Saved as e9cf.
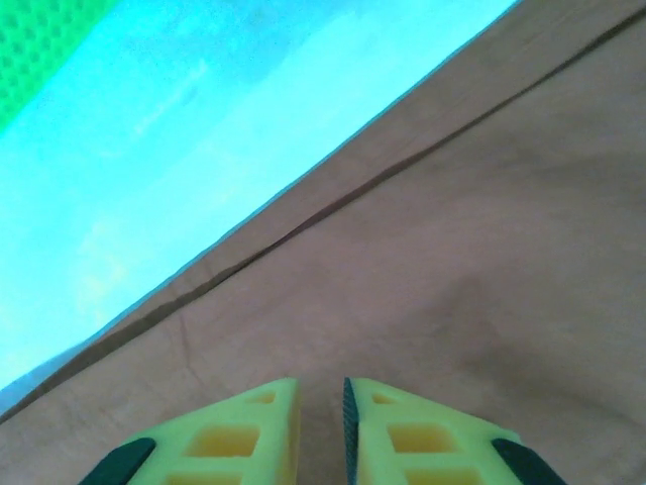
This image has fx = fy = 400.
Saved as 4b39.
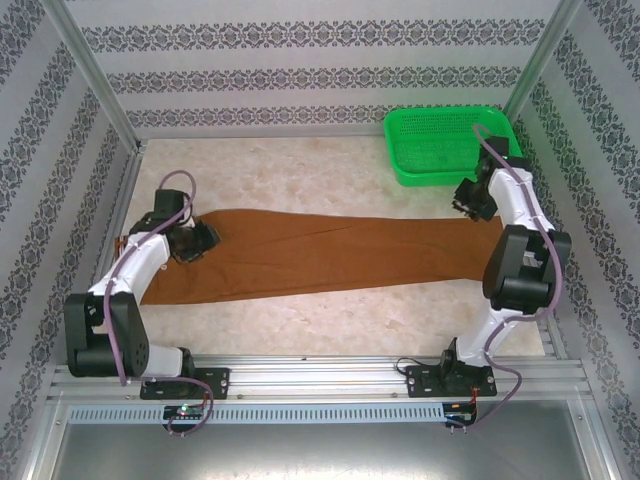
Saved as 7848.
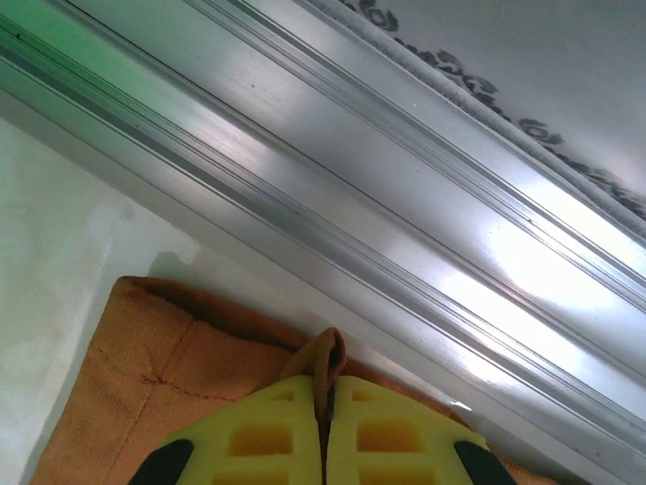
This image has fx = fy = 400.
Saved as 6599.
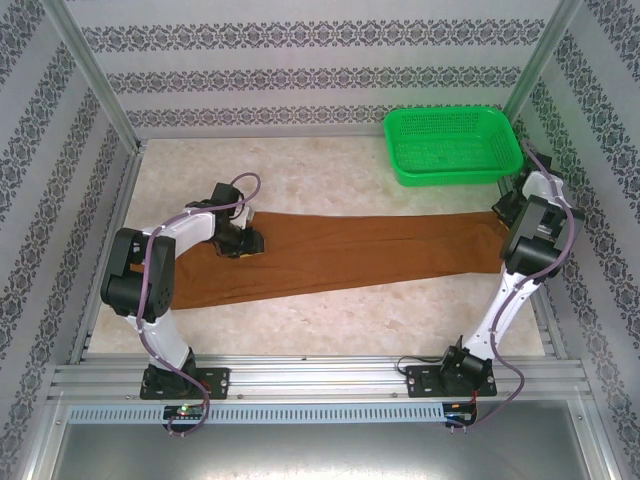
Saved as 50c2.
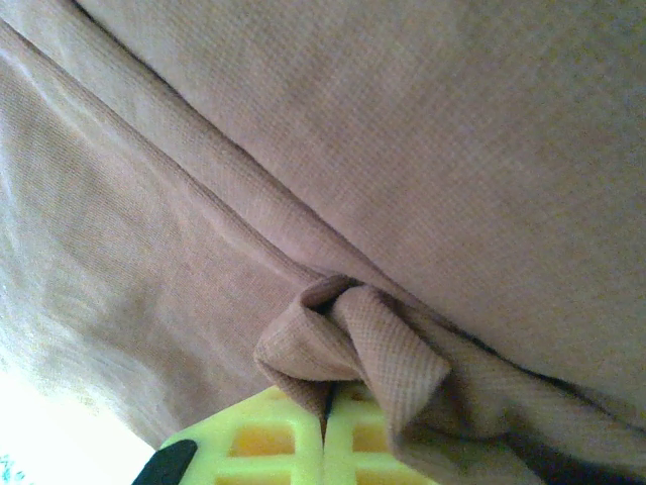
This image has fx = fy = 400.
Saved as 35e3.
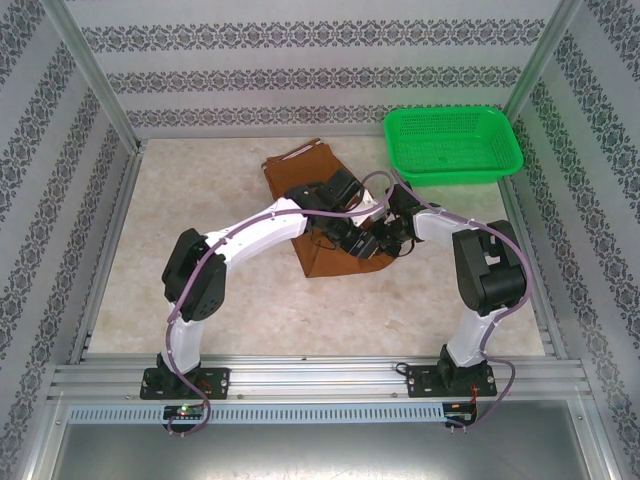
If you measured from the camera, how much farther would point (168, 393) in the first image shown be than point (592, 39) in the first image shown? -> 2.5 in
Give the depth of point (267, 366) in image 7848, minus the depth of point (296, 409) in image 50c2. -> 1.0 in
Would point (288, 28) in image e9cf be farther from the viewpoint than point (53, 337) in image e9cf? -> no
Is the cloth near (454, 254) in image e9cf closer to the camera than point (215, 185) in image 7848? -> no
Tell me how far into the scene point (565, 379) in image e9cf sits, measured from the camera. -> 7.6 in
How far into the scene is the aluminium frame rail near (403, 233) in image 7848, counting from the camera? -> 3.7 in
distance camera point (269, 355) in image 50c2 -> 3.0 in
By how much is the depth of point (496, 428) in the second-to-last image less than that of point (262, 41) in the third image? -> 0.9 in
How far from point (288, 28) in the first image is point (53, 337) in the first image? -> 8.3 in
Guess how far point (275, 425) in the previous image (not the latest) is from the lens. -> 2.8 in
